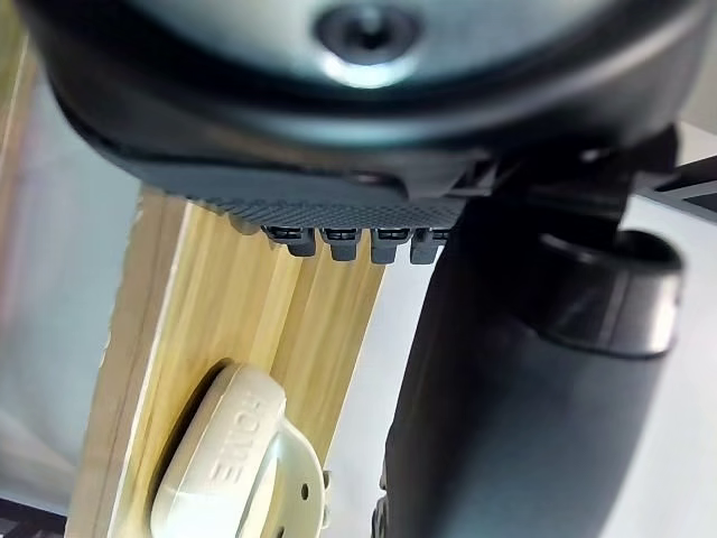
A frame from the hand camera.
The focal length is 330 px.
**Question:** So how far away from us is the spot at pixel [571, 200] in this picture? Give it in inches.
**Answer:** ~1.9 in.

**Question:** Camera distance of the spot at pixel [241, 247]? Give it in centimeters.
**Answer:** ~13.1 cm.

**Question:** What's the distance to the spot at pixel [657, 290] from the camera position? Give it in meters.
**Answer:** ~0.044 m.

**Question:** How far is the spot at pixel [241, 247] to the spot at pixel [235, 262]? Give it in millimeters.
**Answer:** ~7 mm.

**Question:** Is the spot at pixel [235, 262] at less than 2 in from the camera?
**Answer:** No.

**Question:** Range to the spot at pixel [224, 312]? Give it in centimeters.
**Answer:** ~13.1 cm.

